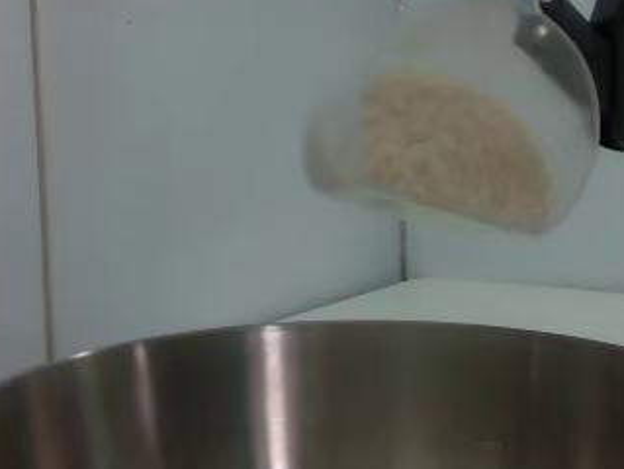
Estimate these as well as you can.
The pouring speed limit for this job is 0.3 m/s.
Prompt: depth of the spot at <173, 112>
Give it in mm. Roughly is fine.
Response: around 744 mm

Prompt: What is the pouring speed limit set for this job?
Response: The pouring speed limit is 0.3 m/s.

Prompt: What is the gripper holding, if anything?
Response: A clear container with beige contents

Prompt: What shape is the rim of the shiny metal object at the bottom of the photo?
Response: Curved, like part of a circle

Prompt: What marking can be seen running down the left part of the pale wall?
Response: A thin vertical line, like a seam, runs down the wall.

Prompt: Tell me the distance from the viewpoint to the spot at <204, 36>. Give it in mm. Roughly is fine.
Response: around 763 mm

